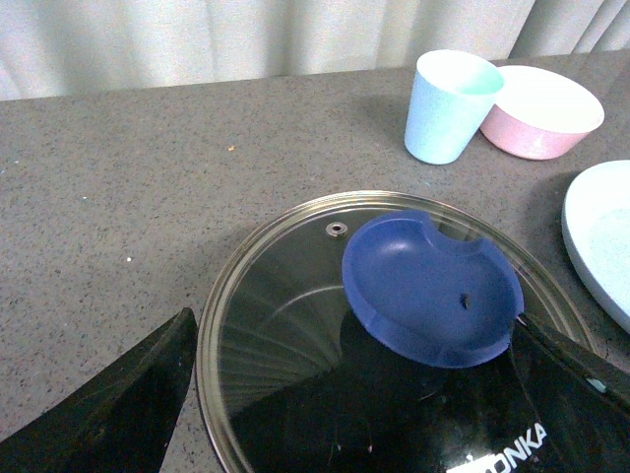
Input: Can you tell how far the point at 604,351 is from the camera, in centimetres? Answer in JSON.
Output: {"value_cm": 27.0}
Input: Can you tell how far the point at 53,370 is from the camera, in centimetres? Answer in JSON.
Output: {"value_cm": 22.2}
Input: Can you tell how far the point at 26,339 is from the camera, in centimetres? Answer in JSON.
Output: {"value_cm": 23.2}
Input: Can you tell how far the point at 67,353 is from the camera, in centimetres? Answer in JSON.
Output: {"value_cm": 22.9}
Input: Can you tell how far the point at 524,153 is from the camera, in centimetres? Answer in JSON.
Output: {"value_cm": 39.3}
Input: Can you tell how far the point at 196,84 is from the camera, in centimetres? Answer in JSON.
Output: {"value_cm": 43.3}
